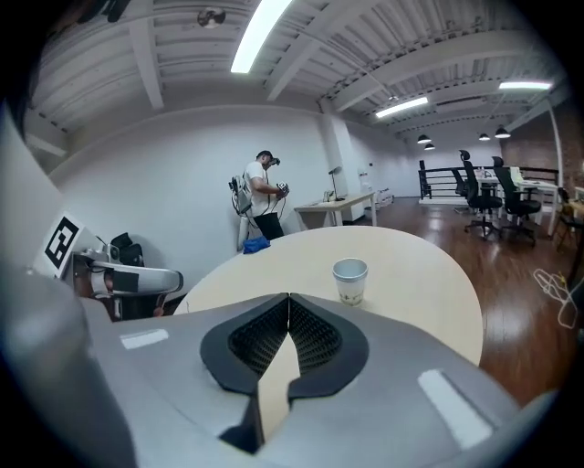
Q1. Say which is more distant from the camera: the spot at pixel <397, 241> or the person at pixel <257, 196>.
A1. My answer is the person at pixel <257, 196>.

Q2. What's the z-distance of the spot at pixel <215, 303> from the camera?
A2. The depth is 38.0 cm.

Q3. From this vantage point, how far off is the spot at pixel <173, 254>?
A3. Somewhere near 142.3 cm.

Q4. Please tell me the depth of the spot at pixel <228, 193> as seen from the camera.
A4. Maybe 172.9 cm.

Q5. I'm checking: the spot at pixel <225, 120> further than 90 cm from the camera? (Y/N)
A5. Y.

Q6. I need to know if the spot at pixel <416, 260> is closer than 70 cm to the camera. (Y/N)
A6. Y.

